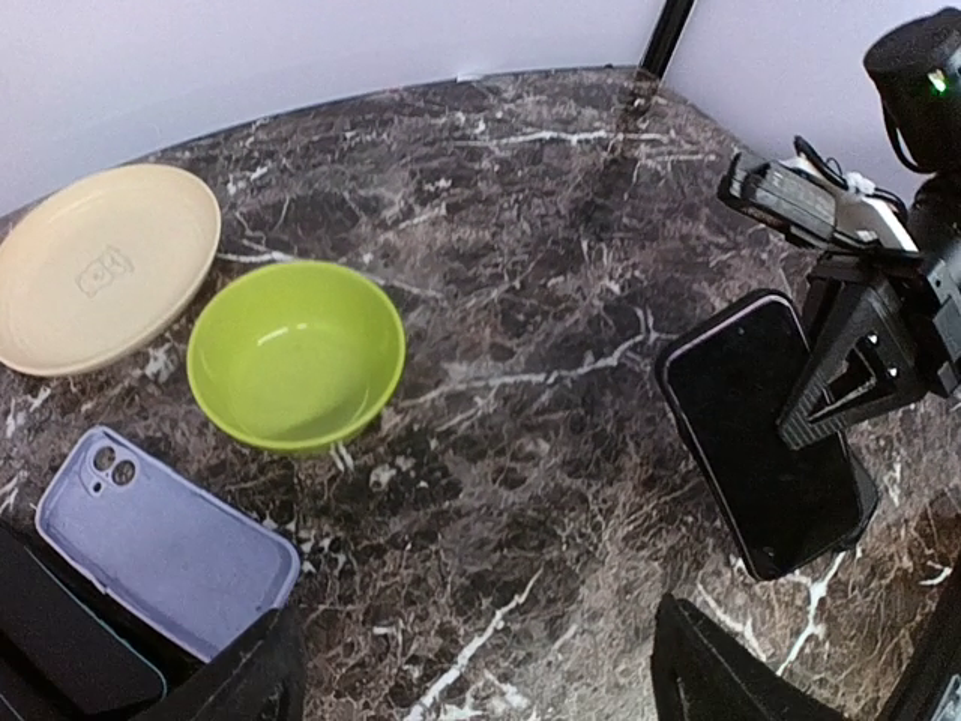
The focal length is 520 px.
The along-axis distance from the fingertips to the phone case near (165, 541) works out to 105 millimeters.
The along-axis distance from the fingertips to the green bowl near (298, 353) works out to 204 millimeters.
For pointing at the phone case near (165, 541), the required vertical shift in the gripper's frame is down.
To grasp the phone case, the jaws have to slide left.
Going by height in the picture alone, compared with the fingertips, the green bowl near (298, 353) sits higher.
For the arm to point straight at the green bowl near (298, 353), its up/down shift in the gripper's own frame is 26 millimeters down.
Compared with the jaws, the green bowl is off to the left.
